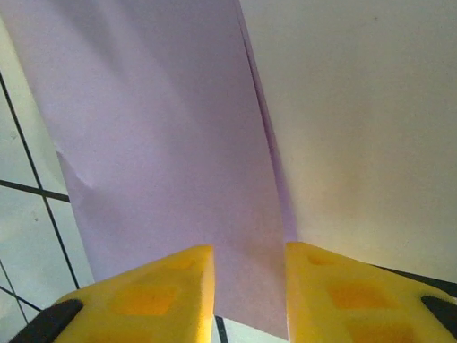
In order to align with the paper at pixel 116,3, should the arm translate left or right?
left

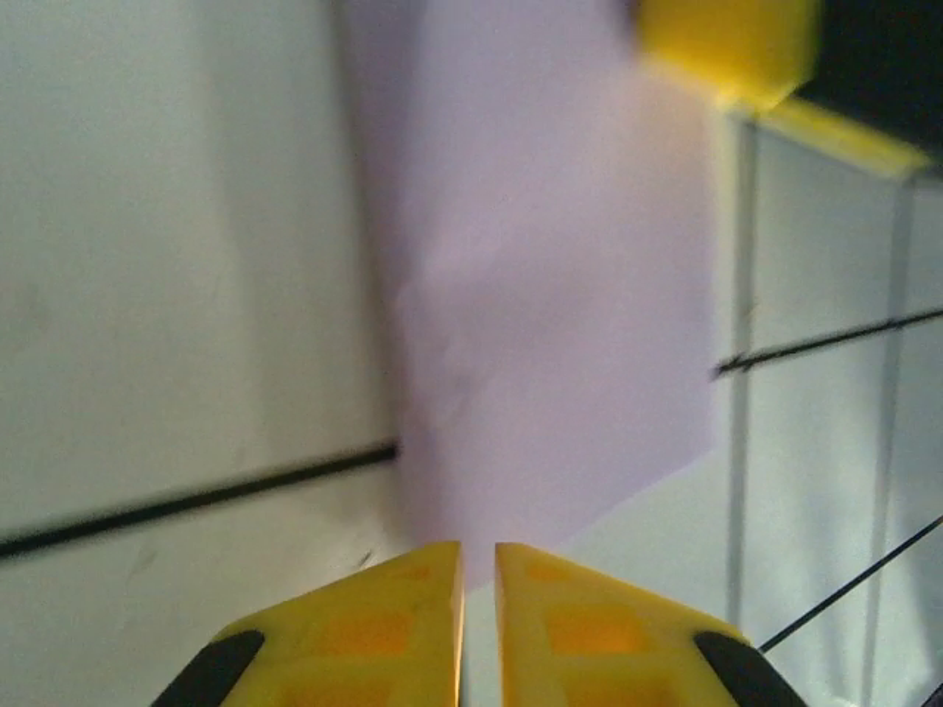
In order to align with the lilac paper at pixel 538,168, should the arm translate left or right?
right

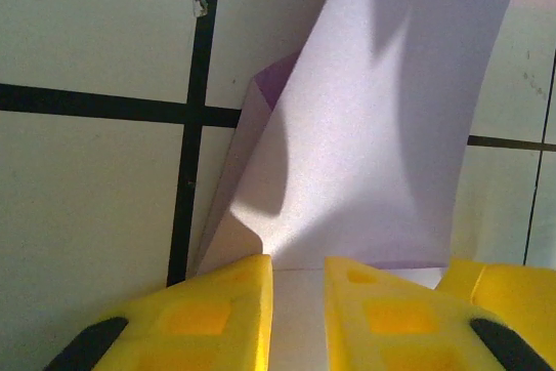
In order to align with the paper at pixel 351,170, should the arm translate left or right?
right

